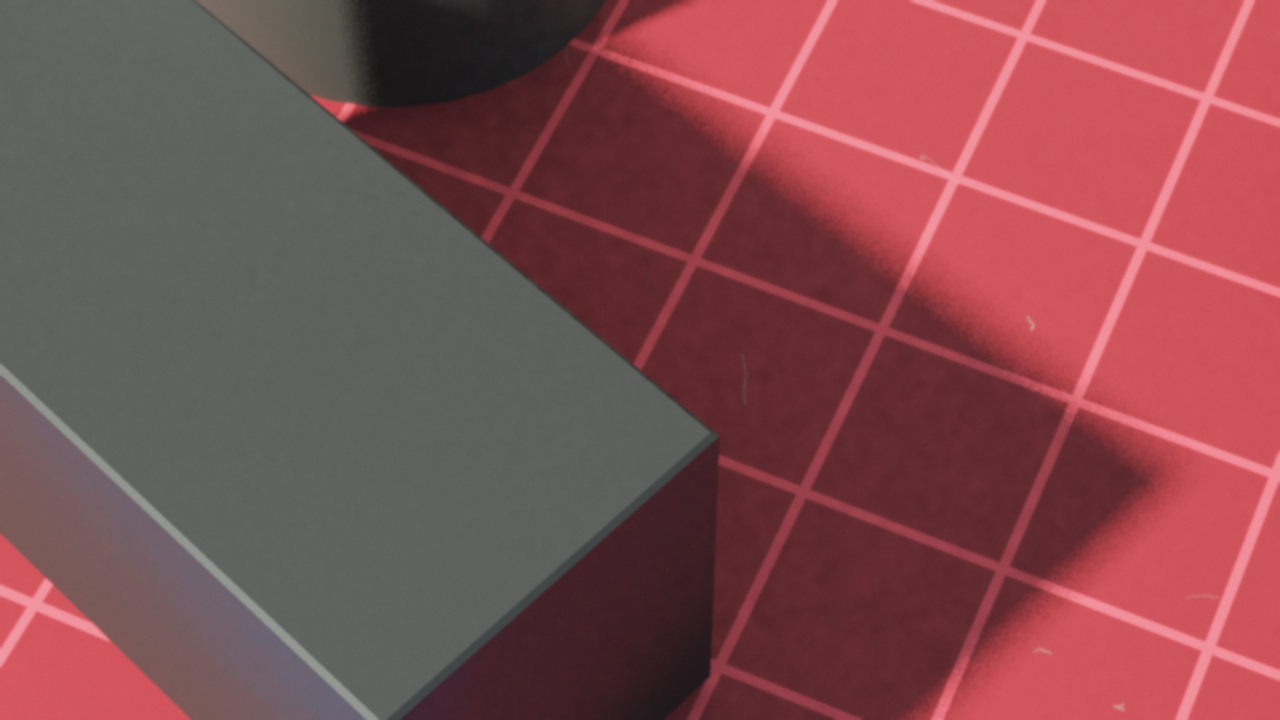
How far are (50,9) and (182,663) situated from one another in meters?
0.090

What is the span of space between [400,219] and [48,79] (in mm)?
53

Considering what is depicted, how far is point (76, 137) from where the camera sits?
1.247 ft

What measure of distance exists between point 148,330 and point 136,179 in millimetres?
24

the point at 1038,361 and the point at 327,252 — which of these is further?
the point at 1038,361

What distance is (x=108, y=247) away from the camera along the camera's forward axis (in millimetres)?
371

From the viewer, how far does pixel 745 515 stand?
16.85 inches

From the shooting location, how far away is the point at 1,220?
373mm

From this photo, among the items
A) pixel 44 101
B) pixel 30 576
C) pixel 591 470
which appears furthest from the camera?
pixel 30 576

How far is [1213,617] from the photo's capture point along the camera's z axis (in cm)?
41.9

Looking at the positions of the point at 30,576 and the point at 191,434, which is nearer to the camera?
the point at 191,434

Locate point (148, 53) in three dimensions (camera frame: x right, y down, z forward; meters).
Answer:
(-0.066, -0.041, 0.388)

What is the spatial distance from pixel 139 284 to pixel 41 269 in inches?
0.51

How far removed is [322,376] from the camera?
36.0 cm

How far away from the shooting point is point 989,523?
42.7 centimetres

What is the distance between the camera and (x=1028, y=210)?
0.457 meters

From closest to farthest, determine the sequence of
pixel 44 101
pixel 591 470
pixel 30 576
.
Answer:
pixel 591 470 < pixel 44 101 < pixel 30 576

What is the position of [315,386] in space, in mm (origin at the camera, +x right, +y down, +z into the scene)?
(-40, 3, 359)

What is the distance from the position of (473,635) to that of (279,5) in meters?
0.146

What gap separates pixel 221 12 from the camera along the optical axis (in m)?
0.466

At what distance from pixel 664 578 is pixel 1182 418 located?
10.3 centimetres

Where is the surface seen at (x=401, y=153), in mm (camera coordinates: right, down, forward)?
(-38, -33, 464)

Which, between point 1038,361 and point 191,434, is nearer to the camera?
point 191,434
